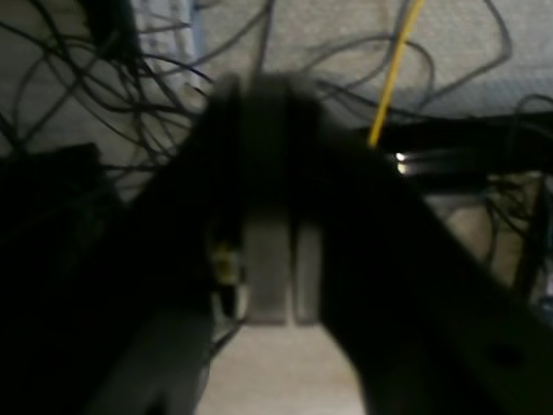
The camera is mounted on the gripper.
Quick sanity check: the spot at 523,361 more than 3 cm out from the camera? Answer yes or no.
yes
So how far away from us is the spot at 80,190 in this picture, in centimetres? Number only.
65.8
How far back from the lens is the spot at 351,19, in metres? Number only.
0.632
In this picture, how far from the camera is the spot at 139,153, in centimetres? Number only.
69.8
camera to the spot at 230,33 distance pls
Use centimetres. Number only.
64.0
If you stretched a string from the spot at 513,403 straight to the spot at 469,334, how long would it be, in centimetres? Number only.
0.9
